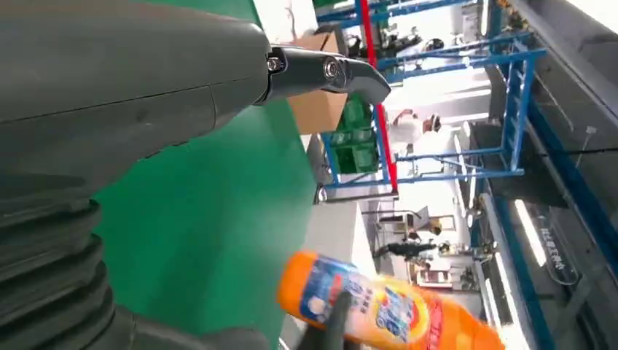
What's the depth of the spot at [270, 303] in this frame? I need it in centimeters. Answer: 71.2 cm
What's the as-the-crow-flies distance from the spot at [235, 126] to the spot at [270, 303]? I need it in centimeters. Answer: 40.5 cm
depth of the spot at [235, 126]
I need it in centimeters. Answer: 61.4 cm
